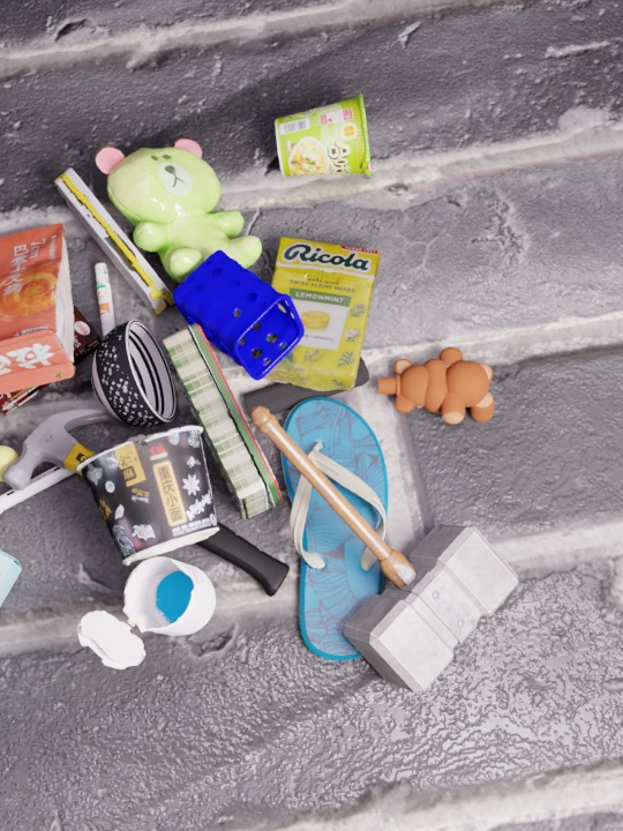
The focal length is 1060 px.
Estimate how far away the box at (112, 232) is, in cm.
126.4
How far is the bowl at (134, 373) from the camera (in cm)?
118.2
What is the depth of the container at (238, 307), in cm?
117.0
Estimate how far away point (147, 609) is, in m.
1.03
